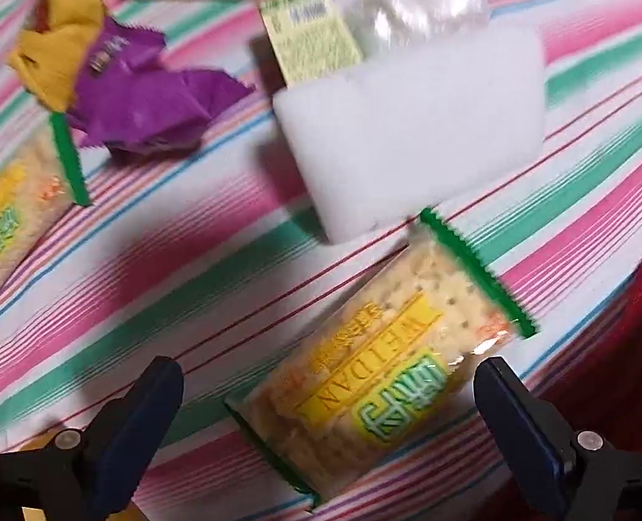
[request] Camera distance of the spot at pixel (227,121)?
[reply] It's 14.9 centimetres away.
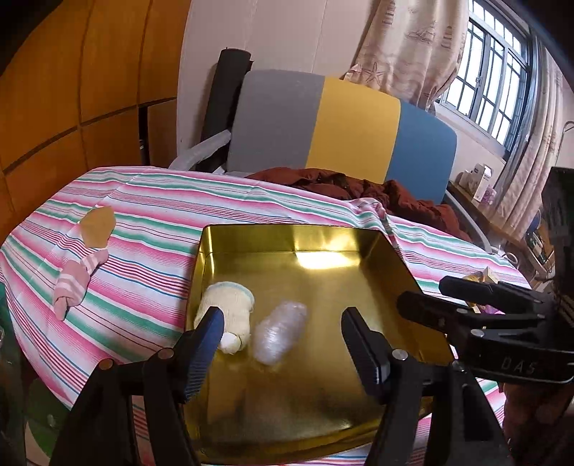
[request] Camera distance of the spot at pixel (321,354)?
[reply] It's 21.8 centimetres away.
